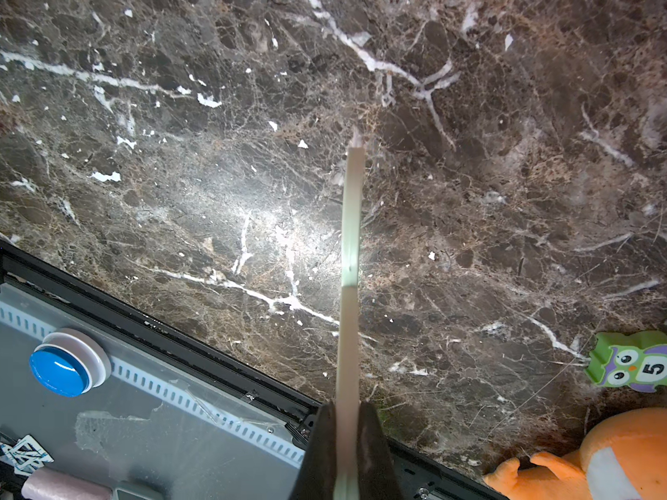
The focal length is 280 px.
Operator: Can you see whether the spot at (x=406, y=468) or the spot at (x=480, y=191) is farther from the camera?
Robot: the spot at (x=406, y=468)
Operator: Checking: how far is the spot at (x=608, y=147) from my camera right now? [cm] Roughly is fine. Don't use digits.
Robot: twenty-one centimetres
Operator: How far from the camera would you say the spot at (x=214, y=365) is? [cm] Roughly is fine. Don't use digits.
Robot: thirty-six centimetres
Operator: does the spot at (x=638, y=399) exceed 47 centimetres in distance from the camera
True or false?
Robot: false
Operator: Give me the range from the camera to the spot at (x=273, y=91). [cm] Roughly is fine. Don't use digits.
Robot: twenty-three centimetres
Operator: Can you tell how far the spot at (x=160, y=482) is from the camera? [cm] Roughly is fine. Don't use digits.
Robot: forty-eight centimetres
